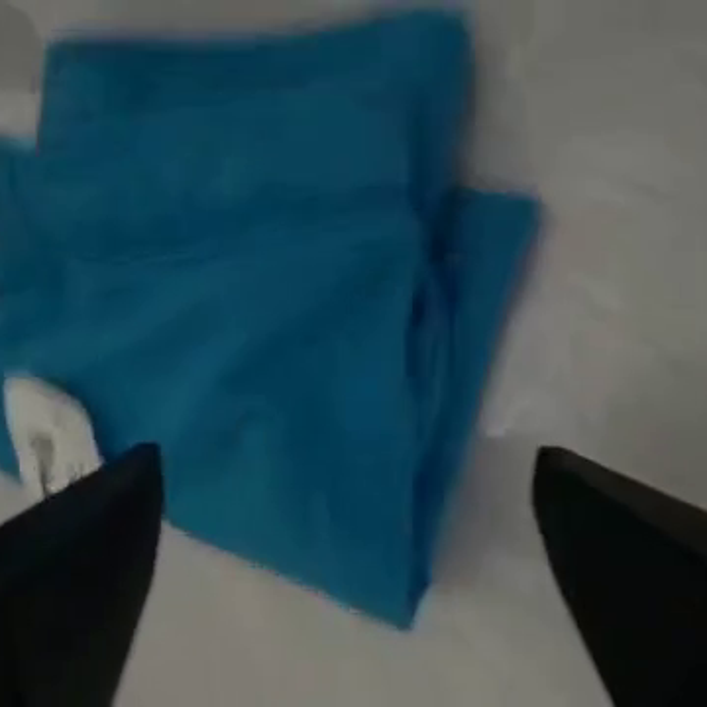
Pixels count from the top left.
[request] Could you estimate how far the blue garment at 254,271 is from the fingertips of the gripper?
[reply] ~0.09 m
